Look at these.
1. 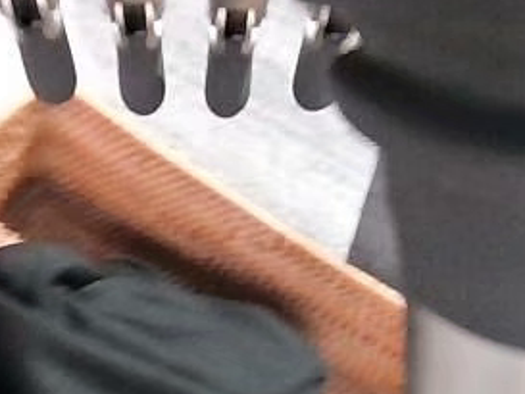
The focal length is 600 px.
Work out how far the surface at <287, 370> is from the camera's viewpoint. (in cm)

Relative to the camera, the surface at <287, 370> sits at a depth of 33.7 cm.

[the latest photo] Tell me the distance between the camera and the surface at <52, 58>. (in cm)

The distance from the camera to the surface at <52, 58> comes out to 16.6 cm.

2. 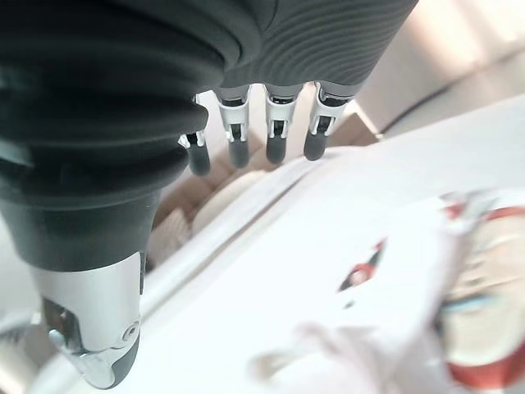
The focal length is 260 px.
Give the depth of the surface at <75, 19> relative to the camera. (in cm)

Along the camera's viewing axis, the surface at <75, 19> is 4.0 cm out.

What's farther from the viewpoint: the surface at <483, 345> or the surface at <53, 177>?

Of the surface at <483, 345> and the surface at <53, 177>, the one with the larger depth is the surface at <483, 345>.

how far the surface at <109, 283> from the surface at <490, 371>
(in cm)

As the crow flies, the surface at <109, 283> to the surface at <490, 371> is 19.8 cm.

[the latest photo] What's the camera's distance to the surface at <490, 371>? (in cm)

The surface at <490, 371> appears at a camera distance of 14.0 cm.

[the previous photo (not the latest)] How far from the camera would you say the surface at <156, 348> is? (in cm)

Measured from the camera, the surface at <156, 348> is 29.2 cm away.

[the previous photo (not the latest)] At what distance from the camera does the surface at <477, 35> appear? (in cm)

The depth of the surface at <477, 35> is 5.8 cm.

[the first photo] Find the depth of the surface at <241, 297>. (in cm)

The image puts the surface at <241, 297> at a depth of 40.2 cm.

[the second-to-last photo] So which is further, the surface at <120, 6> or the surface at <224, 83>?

Checking the surface at <120, 6> against the surface at <224, 83>, the farther from the camera turns out to be the surface at <224, 83>.

